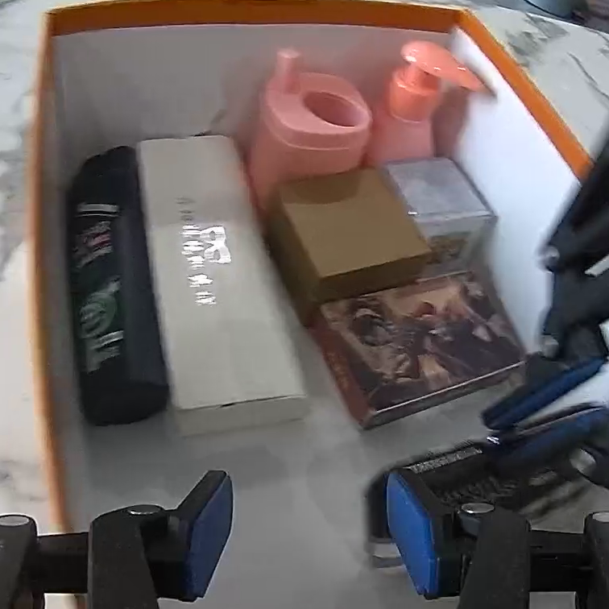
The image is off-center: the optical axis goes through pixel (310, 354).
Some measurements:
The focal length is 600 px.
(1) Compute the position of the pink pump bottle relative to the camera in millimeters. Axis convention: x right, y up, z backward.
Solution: 56, 119, -280
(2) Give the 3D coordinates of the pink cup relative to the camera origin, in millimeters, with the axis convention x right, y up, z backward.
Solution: 4, 98, -262
